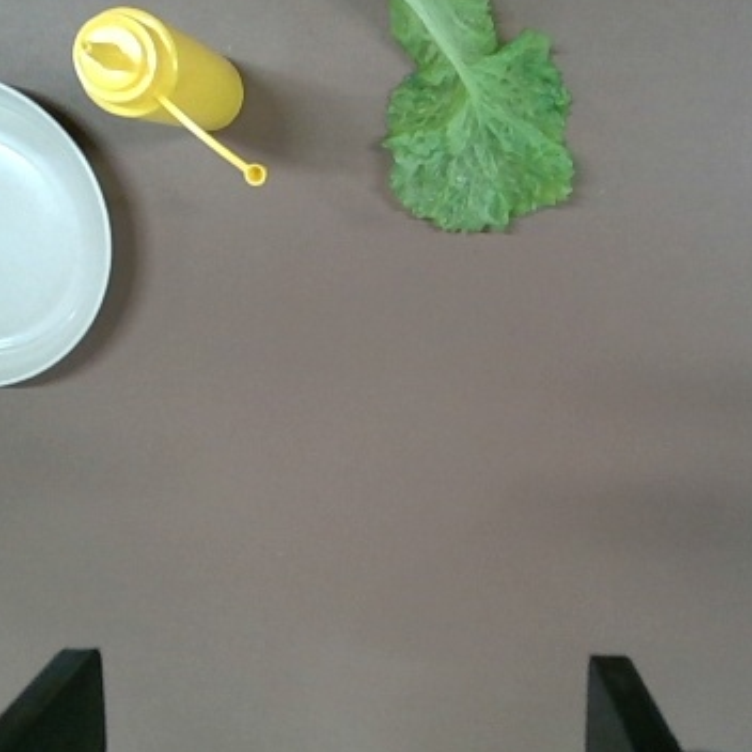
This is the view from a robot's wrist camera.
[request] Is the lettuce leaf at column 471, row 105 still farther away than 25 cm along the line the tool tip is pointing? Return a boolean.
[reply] true
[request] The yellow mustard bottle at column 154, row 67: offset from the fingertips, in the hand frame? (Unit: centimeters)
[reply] left by 10.0 cm, up by 17.2 cm, forward by 22.7 cm
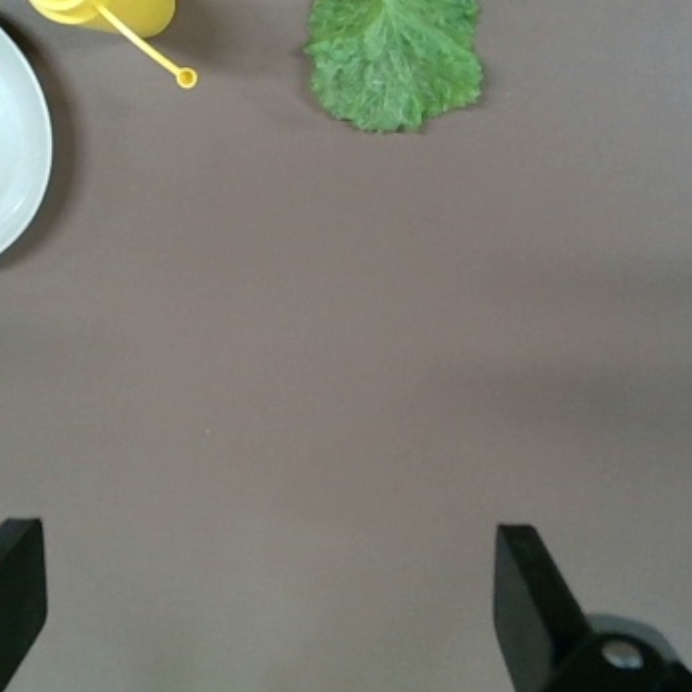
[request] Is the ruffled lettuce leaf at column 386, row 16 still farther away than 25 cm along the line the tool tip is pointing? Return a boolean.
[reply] true
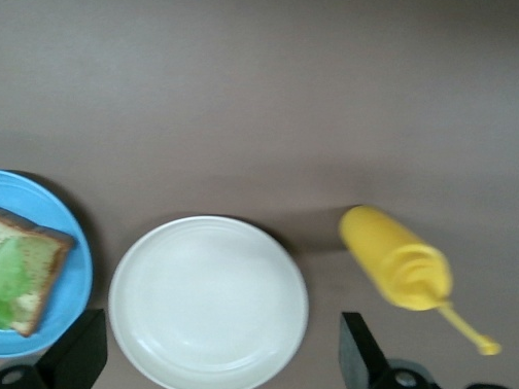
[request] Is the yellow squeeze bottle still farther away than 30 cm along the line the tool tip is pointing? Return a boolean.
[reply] false
